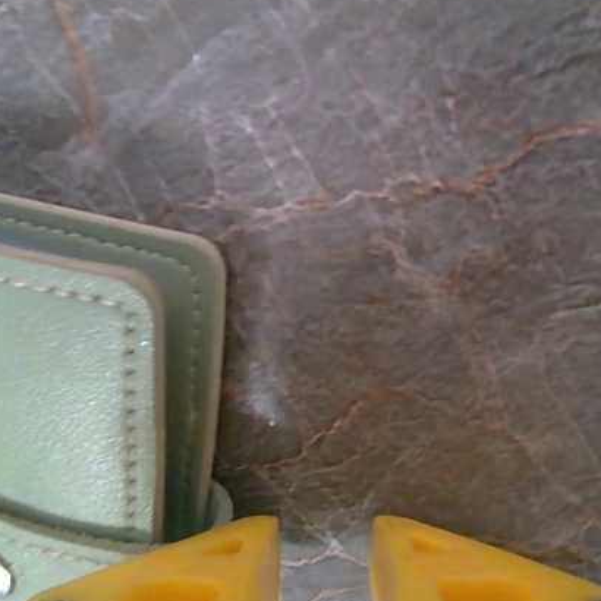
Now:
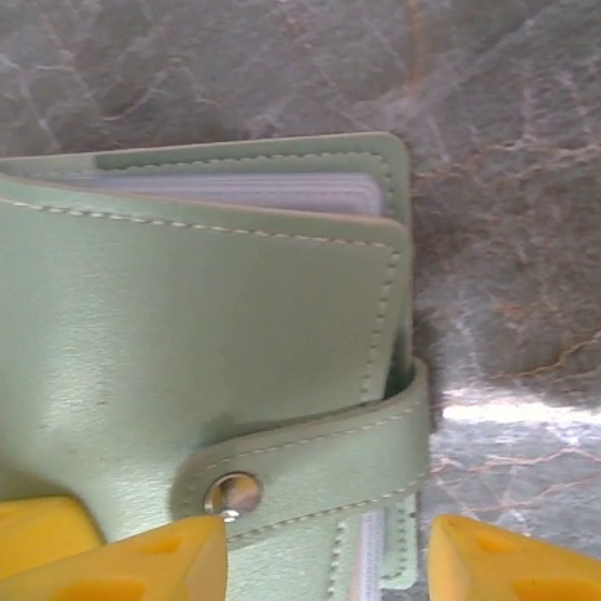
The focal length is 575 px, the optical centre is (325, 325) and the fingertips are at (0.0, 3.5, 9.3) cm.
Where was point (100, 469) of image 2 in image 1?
out of view
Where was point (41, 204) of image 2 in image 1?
out of view
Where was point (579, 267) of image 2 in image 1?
[302, 346]
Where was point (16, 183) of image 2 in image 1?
out of view
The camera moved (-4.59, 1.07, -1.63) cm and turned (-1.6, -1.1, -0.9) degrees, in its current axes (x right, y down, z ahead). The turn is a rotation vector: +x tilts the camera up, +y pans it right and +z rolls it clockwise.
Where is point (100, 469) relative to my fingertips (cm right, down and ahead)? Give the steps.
In image 1: out of view, so can't triangulate
Estimated depth ~ 10.0 cm
Right of the camera = (x - centre x) * depth / focal length = (100 - 325) * 10.0 / 575 = -3.9 cm
Down from the camera = (y - centre y) * depth / focal length = (469 - 325) * 10.0 / 575 = 2.5 cm
Offset = (right, down, depth) - fingertips = (-3.9, 2.5, 10.0) - (0.0, 3.5, 9.3) = (-3.9, -1.0, 0.7) cm
Between the fingers? maybe
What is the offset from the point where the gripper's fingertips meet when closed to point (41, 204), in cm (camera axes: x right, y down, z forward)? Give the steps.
In image 1: out of view, so can't triangulate
Estimated depth ~ 8.4 cm
Right of the camera = (x - centre x) * depth / focal length = (41 - 325) * 8.4 / 575 = -4.1 cm
Down from the camera = (y - centre y) * depth / focal length = (204 - 325) * 8.4 / 575 = -1.8 cm
Offset = (right, down, depth) - fingertips = (-4.1, -1.8, 8.4) - (0.0, 3.5, 9.3) = (-4.1, -5.3, -0.9) cm
Between the fingers? no
